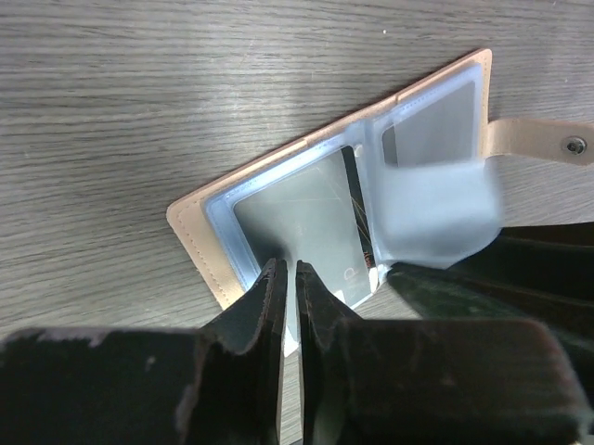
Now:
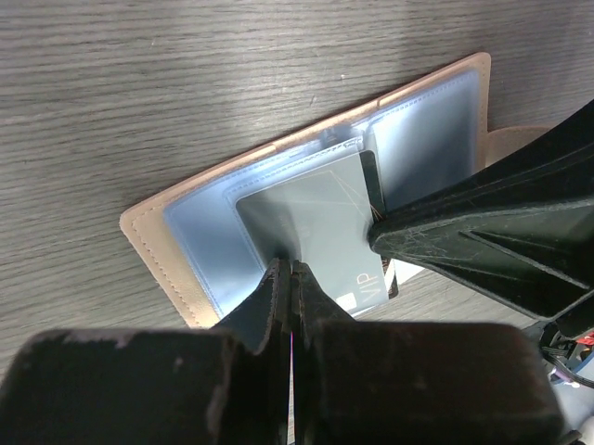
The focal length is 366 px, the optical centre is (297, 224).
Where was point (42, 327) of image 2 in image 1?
[100, 315]
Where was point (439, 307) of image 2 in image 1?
hidden
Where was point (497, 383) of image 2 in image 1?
on the gripper
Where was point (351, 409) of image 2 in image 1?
on the gripper
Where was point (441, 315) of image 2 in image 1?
hidden
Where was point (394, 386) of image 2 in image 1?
on the gripper
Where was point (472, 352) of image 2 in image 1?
on the gripper
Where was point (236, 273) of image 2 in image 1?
hidden
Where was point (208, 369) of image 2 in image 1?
on the gripper
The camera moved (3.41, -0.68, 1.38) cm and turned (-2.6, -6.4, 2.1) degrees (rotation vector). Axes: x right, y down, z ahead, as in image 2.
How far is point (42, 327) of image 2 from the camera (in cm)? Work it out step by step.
Same point in image 1: (100, 315)
Lens distortion: small
With the camera's turn undone = (100, 315) rotated by (2.6, 6.4, -2.1) degrees = (154, 299)
Disparity in x = 154 - 42 = 112 px
Pixels from centre = 154 - 297 = -143 px
Depth = (focal length * move right - pixels from centre * move ahead) / disparity = (366 * 3.41 - (-143) * 1.38) / 112 = (1248.06 - (-197.34)) / 112 = 1445.4 / 112 = 12.9 cm
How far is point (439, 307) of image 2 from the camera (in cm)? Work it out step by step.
Same point in image 1: hidden, so can't triangulate
Estimated depth: about 23.8 cm
